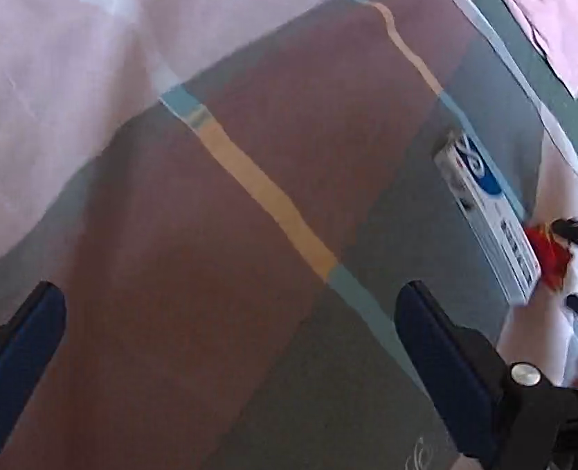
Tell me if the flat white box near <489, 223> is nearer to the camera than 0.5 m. Yes
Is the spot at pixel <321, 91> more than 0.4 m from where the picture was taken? No
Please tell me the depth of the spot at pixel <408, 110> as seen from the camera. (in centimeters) 29.3 cm
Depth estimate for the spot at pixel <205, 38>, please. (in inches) 8.2 in
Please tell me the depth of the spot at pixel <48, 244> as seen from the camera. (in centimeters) 14.3 cm
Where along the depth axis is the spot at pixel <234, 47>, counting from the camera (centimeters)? 21.9 cm
